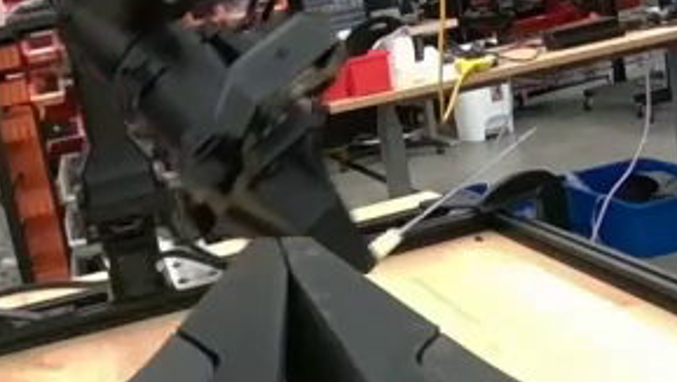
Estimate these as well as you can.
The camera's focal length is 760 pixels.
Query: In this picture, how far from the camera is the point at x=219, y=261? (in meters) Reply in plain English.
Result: Around 0.751 m.
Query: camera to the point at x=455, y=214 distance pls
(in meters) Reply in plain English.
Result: The depth is 0.814 m.
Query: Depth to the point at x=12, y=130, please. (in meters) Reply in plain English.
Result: 2.213 m, roughly.
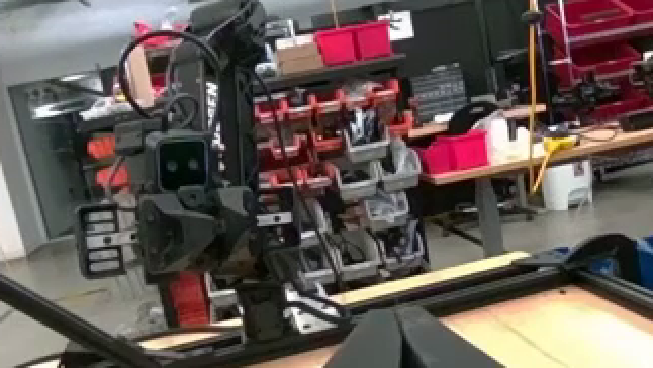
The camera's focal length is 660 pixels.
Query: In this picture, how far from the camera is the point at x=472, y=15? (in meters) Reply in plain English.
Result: Around 3.827 m.
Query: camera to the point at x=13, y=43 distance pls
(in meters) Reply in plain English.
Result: The depth is 4.734 m.
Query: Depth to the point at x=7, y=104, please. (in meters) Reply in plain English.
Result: 4.762 m, roughly.
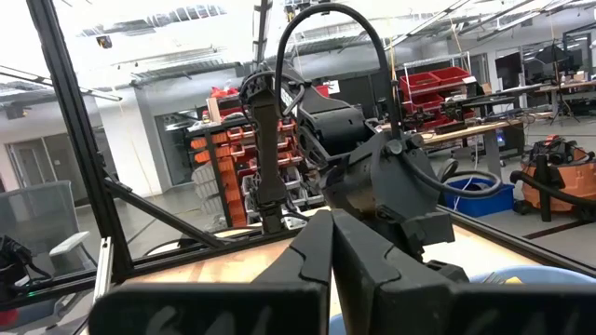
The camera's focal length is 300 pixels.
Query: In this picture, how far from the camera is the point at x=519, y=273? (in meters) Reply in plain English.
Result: Around 0.375 m.
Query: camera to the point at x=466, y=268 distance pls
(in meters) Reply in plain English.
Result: The depth is 0.456 m.
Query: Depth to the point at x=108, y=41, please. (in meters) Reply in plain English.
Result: 3.574 m, roughly.
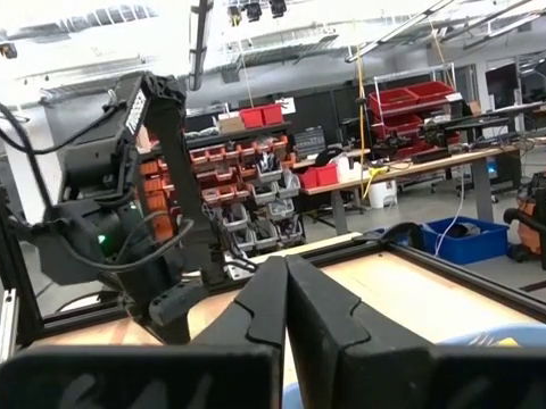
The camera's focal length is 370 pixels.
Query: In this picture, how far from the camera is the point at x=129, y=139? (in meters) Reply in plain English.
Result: Around 0.406 m.
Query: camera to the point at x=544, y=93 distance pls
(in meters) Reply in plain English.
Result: The depth is 4.263 m.
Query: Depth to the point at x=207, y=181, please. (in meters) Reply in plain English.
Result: 2.163 m, roughly.
